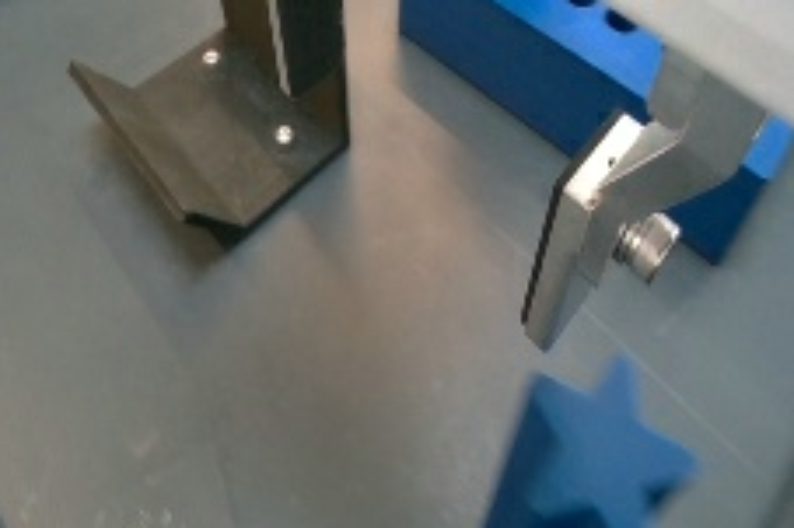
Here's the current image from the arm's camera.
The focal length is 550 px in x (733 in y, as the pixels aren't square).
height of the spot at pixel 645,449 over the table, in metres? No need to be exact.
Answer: approximately 0.10 m
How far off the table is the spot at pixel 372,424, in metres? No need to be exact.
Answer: approximately 0.00 m
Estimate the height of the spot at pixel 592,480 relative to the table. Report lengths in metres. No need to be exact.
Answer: approximately 0.10 m
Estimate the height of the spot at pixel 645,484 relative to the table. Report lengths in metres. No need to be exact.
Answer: approximately 0.10 m
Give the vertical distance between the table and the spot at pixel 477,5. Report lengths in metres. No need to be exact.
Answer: approximately 0.04 m
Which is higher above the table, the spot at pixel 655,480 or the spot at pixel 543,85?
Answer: the spot at pixel 655,480
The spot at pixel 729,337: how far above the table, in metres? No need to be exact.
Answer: approximately 0.00 m
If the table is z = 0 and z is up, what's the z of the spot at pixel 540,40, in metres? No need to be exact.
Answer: approximately 0.04 m
